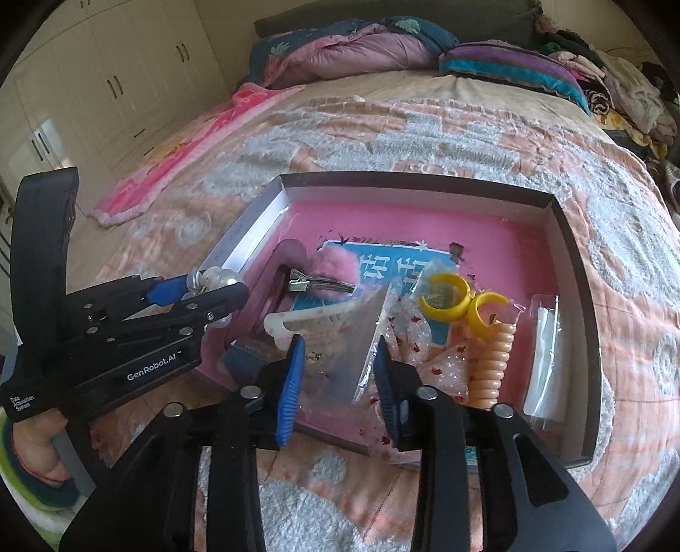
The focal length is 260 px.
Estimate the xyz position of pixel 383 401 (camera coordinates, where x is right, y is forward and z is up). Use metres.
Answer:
(0.016, 0.086, -0.044)

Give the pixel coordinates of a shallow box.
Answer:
(565, 238)

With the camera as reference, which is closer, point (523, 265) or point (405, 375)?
point (405, 375)

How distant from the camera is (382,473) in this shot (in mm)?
120

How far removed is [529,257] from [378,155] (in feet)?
0.791

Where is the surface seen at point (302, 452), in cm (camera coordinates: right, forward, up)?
(-2.2, 13.6, -10.9)

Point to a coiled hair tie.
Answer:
[488, 361]

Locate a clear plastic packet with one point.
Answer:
(361, 335)

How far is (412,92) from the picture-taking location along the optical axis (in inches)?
22.23

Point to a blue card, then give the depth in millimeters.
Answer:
(395, 264), 206 millimeters

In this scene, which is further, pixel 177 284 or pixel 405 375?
pixel 177 284

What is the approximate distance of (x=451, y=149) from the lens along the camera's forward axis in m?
0.309

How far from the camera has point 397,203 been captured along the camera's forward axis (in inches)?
9.93

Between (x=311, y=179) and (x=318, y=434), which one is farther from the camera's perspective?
(x=311, y=179)

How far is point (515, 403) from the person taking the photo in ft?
0.359

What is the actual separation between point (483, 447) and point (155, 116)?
2.654 meters

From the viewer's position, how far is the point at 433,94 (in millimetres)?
535

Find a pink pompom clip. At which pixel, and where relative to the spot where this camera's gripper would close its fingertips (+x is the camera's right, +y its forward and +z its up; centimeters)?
[331,272], offset (-0.6, 5.1, 4.1)

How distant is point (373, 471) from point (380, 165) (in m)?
0.327

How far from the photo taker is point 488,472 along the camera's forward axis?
0.048 metres

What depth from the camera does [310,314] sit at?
0.544 feet

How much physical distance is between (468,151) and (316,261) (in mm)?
285
